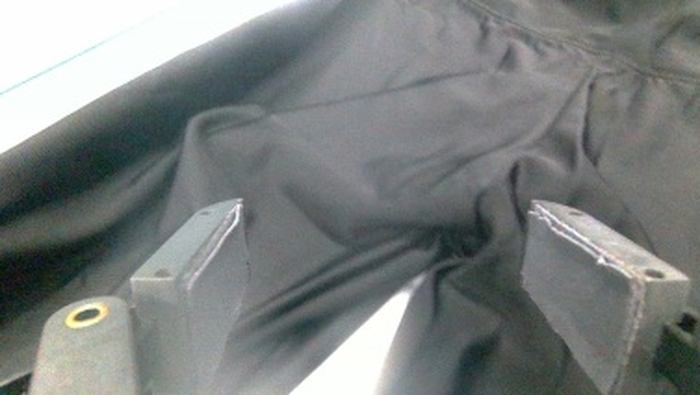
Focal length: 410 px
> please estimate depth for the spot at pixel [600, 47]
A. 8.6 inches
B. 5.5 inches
A. 8.6 inches
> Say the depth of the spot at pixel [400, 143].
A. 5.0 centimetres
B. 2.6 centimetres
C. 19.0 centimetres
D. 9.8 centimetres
C. 19.0 centimetres
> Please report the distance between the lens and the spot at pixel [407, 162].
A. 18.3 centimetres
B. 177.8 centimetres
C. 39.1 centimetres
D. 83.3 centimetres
A. 18.3 centimetres
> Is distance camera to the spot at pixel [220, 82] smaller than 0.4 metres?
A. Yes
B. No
A. Yes
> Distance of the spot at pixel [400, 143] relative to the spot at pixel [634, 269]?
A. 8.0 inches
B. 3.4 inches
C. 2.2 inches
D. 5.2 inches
D. 5.2 inches
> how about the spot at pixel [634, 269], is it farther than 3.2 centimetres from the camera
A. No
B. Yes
B. Yes
